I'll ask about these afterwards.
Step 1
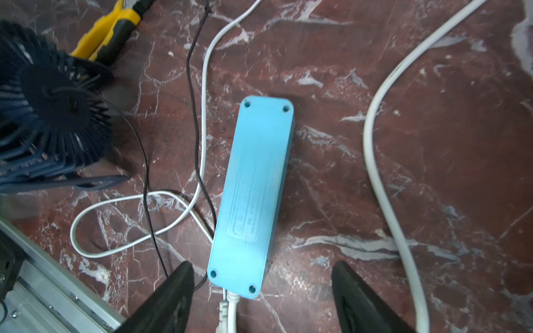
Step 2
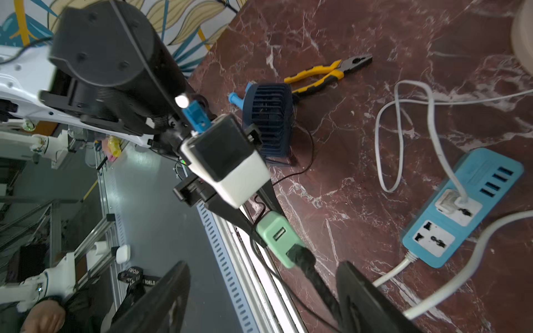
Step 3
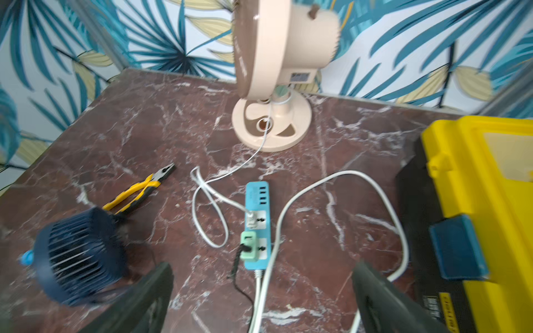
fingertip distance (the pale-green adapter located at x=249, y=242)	0.224 m
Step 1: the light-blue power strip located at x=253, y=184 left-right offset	0.008 m left
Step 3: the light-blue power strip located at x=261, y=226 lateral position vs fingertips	0.003 m left
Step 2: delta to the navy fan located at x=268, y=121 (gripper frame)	0.008 m right; 0.007 m up; 0.249 m forward
